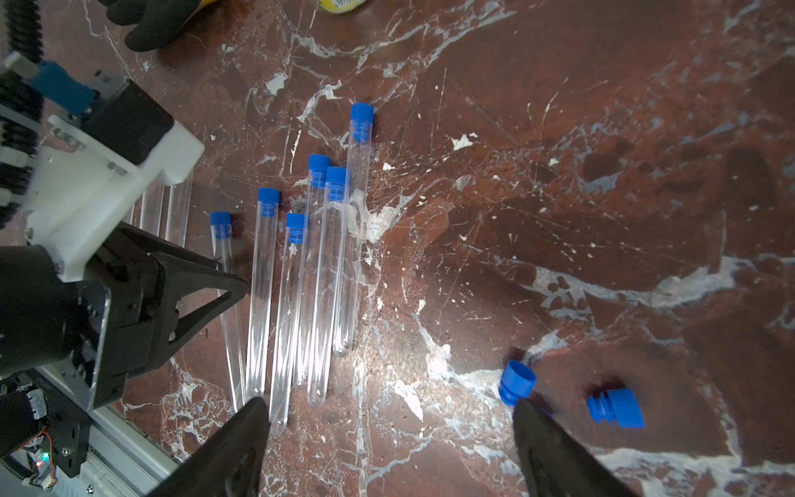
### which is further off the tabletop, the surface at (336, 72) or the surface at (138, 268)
surface at (138, 268)

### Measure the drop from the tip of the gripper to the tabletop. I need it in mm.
90

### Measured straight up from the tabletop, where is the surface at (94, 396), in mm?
102

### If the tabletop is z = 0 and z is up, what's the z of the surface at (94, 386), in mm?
102

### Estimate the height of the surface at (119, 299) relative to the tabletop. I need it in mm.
99

